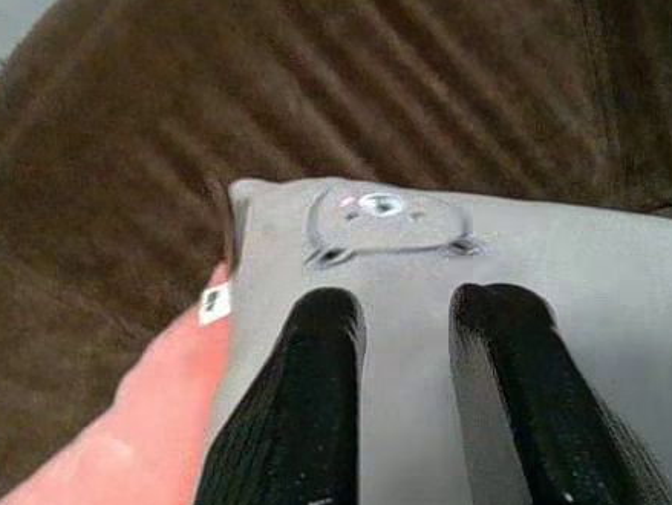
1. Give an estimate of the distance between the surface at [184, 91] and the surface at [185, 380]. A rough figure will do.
About 18 cm.
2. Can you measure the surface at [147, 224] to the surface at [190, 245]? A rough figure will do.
About 3 cm.
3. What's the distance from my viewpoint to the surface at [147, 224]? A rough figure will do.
About 40 cm.
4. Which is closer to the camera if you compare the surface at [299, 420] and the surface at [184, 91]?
The surface at [299, 420].
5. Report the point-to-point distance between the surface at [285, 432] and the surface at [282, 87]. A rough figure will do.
About 36 cm.
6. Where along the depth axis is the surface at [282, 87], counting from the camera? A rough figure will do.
About 40 cm.
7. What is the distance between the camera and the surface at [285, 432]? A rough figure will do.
About 6 cm.
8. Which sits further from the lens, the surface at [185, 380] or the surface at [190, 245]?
The surface at [190, 245].
